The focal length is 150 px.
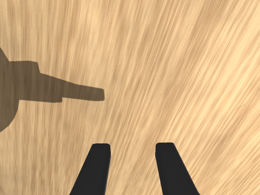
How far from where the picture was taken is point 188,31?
10.9 cm

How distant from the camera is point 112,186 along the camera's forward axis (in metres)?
0.176

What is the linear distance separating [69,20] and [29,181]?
17.6 cm

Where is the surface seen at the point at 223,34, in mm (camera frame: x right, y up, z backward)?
(68, 46, -110)

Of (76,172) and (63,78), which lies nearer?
(63,78)

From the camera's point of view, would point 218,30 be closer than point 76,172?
Yes

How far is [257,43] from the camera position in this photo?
0.372 feet

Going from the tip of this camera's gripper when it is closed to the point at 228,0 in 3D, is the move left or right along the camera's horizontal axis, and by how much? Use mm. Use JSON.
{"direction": "right", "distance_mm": 64}

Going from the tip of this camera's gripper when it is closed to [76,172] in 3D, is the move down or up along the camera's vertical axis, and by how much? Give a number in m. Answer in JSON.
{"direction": "down", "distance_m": 0.054}

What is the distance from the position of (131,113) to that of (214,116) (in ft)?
0.252

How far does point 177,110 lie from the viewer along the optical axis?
13.6cm

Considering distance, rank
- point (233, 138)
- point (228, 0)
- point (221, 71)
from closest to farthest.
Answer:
point (228, 0) < point (221, 71) < point (233, 138)

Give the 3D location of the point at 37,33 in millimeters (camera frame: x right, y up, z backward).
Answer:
(-65, 45, -106)

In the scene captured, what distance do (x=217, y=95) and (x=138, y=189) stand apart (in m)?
0.140

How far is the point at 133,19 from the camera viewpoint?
104 millimetres

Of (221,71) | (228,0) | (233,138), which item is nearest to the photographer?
(228,0)

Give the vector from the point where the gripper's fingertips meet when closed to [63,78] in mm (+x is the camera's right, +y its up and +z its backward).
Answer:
(-55, 43, -42)

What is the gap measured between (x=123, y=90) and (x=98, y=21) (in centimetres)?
5.5

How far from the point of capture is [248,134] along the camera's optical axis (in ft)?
0.492

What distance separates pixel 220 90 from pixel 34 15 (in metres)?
0.152

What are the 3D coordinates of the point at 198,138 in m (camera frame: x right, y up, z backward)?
(0.068, -0.041, -0.150)

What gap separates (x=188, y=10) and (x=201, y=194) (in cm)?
20.4

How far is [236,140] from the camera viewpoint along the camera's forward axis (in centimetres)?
15.3

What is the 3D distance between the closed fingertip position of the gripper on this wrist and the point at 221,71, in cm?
9.7

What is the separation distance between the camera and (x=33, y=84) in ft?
0.399

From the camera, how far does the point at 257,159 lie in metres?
0.165
